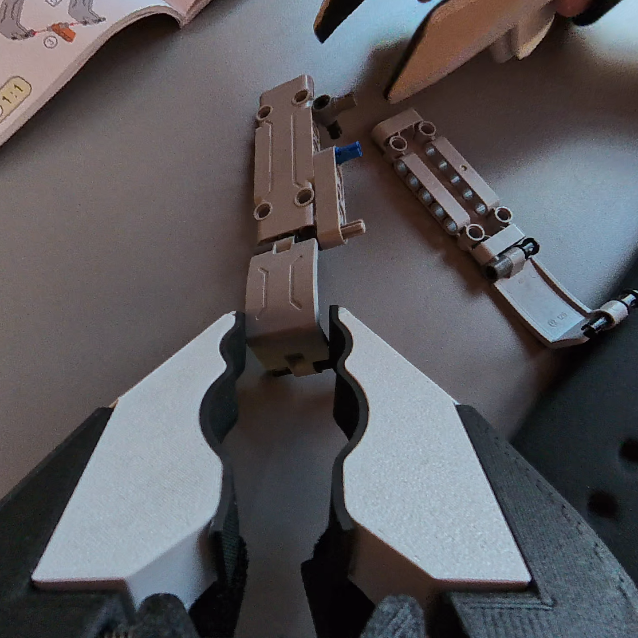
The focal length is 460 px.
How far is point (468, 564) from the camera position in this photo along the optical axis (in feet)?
0.210

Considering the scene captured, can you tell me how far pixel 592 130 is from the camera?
9.09 inches

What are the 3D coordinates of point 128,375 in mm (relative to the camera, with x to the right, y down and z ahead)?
(-64, 19, 148)

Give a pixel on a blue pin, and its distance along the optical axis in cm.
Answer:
(348,150), 16.6 cm

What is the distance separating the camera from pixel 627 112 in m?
0.240

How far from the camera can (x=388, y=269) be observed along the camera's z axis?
182 millimetres

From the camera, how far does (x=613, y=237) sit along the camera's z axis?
0.209 meters

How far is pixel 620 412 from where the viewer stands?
154 mm

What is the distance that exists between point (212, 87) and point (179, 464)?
0.173 metres

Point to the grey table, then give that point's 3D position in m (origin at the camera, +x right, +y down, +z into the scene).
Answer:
(98, 282), at (-0.078, -0.012, 0.158)

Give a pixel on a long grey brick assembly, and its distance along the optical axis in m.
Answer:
(285,163), 0.171 m

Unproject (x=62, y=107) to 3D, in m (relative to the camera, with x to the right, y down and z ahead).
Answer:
(-0.102, -0.081, 0.181)

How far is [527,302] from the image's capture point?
0.186 meters

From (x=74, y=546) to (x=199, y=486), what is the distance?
0.78 inches

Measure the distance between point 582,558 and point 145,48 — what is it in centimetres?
22.8

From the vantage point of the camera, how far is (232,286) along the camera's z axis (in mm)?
167

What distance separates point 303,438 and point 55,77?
0.519ft
